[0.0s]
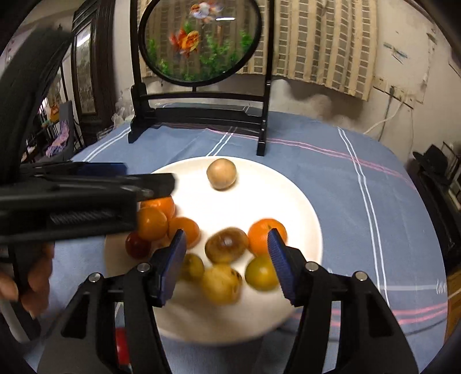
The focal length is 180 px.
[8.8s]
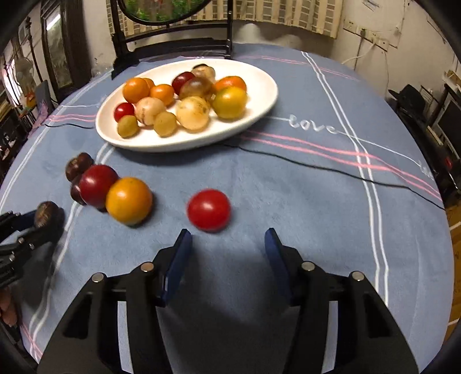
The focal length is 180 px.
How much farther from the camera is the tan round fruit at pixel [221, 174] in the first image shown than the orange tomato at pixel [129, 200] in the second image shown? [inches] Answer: 5 in
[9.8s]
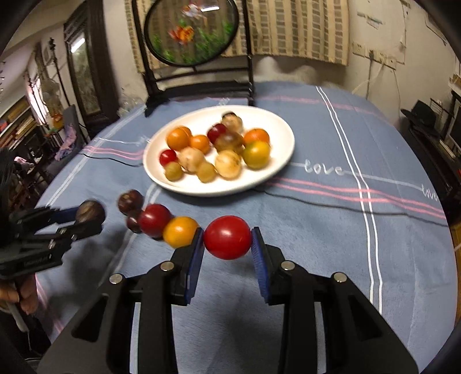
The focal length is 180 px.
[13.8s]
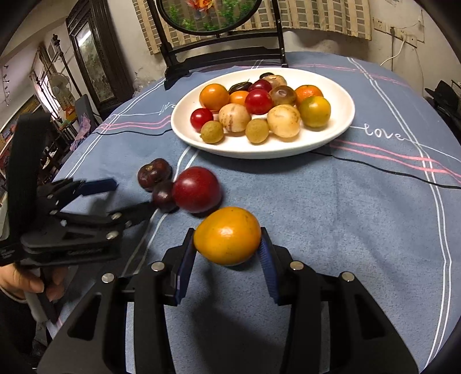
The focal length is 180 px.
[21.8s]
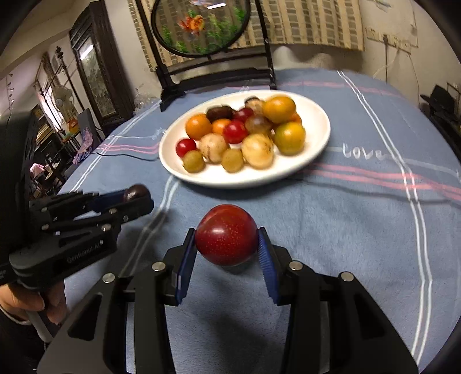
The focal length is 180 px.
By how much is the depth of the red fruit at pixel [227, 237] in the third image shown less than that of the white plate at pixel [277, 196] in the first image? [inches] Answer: 5 in
